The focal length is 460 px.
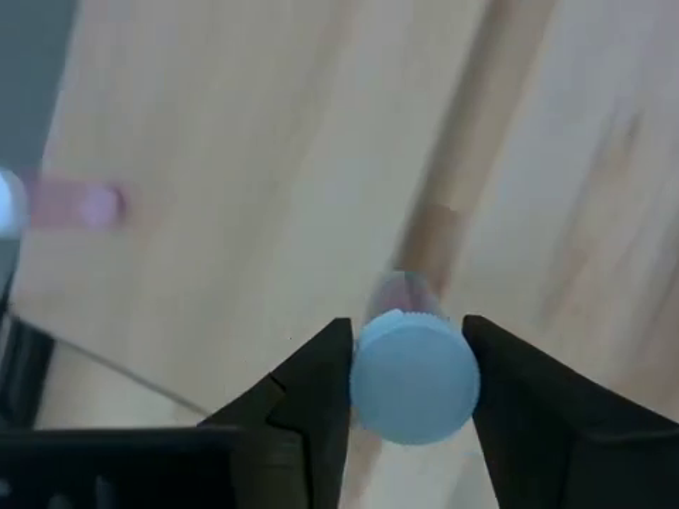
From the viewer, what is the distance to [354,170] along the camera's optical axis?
0.668 ft

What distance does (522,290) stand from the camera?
23.0 centimetres

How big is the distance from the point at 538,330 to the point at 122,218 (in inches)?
8.66

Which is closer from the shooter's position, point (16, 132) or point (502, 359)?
point (502, 359)

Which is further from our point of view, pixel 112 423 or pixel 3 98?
pixel 3 98

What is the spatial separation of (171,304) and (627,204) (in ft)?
0.752

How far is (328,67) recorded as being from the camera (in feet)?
0.670

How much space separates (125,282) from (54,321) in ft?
0.171

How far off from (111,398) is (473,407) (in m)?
0.281

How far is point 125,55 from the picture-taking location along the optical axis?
23.3cm

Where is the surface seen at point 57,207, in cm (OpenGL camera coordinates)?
(-12.0, 2.0, -20.1)

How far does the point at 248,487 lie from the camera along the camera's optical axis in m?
0.041

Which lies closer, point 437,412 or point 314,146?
point 437,412

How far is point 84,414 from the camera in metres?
0.309

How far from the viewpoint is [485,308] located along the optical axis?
0.772ft

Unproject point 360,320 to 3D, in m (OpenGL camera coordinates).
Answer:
(0.009, -0.030, -0.207)

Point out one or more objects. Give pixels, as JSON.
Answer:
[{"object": "pink bottle", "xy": [398, 296]}]

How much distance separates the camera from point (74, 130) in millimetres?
244
